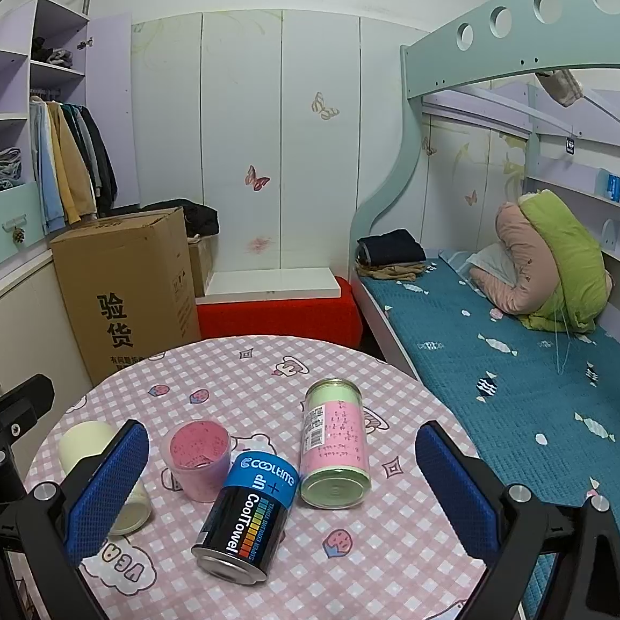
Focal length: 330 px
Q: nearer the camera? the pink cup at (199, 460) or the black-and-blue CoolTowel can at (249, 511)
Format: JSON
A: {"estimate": "black-and-blue CoolTowel can"}
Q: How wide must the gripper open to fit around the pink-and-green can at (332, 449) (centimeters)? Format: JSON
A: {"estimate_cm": 6.5}
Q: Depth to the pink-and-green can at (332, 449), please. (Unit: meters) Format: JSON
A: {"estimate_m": 0.287}
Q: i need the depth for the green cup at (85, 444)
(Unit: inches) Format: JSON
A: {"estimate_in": 10.8}
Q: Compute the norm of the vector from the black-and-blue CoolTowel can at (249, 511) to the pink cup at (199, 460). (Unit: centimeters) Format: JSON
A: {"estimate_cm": 6.8}
